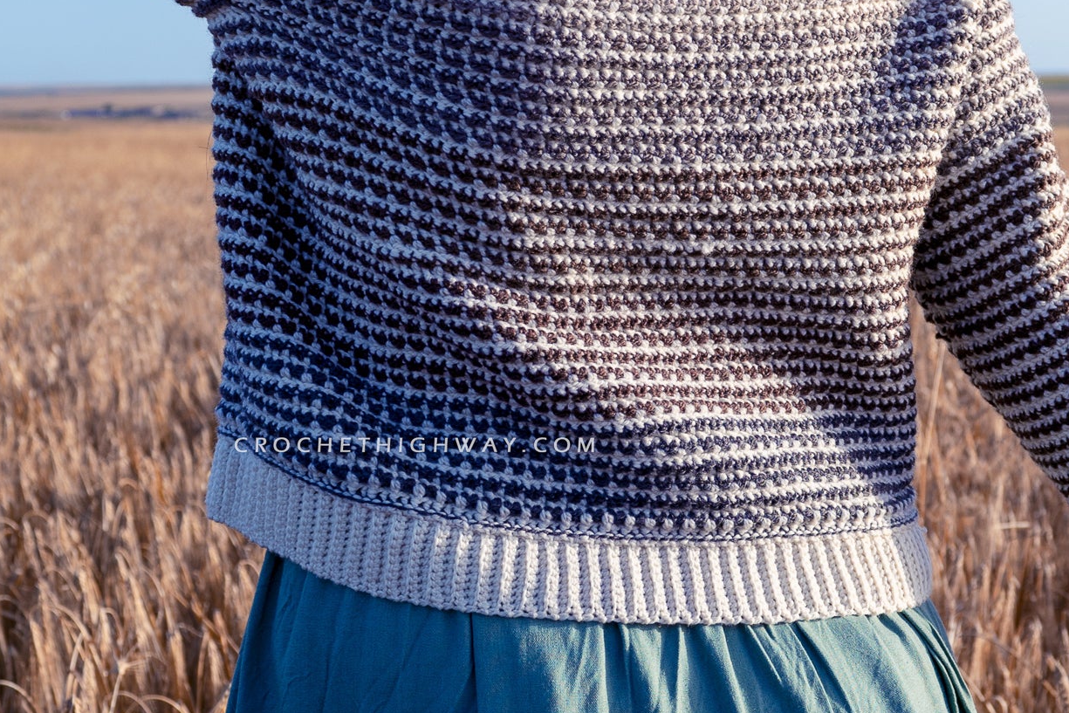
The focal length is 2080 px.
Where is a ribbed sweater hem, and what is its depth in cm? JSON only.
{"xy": [562, 559], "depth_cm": 118.0}
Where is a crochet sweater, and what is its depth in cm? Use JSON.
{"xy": [579, 133], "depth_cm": 114.6}
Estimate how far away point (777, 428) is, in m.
1.23
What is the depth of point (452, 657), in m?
1.18
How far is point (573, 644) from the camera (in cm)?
117.7
